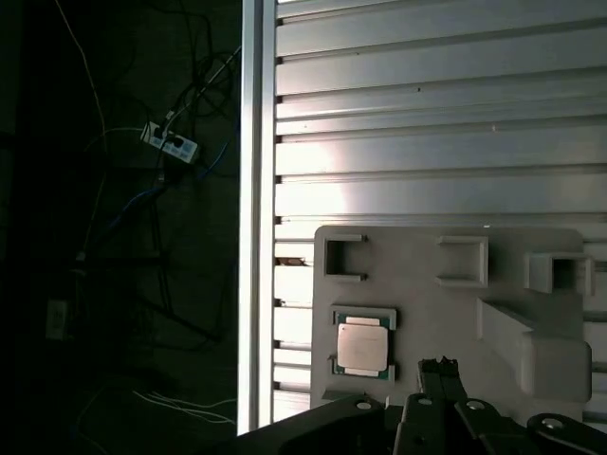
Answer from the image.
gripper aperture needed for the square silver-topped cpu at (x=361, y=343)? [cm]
around 4.1cm

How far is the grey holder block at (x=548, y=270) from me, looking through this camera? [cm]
around 25.9cm

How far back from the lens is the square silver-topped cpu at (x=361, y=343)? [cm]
around 31.9cm

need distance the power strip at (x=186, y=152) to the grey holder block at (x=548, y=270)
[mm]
around 1233mm

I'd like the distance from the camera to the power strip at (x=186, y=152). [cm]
around 130.5cm

